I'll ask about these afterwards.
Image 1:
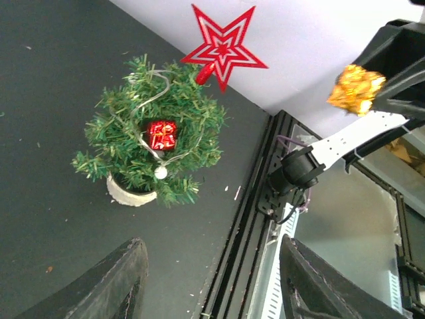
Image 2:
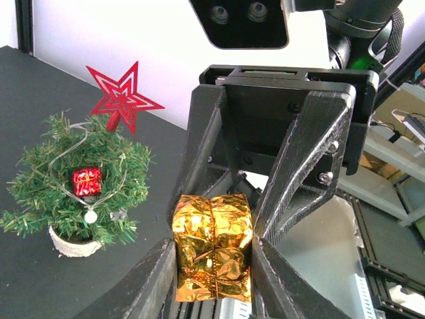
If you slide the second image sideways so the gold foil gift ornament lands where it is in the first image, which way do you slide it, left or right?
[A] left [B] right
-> B
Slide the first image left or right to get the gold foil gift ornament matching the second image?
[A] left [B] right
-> A
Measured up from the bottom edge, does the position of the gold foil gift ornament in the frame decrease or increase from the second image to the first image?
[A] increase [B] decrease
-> A
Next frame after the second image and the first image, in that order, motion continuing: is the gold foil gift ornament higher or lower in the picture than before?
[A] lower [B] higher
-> B
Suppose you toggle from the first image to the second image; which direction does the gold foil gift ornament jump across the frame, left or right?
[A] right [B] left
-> B
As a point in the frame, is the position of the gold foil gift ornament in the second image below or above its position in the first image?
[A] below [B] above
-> A
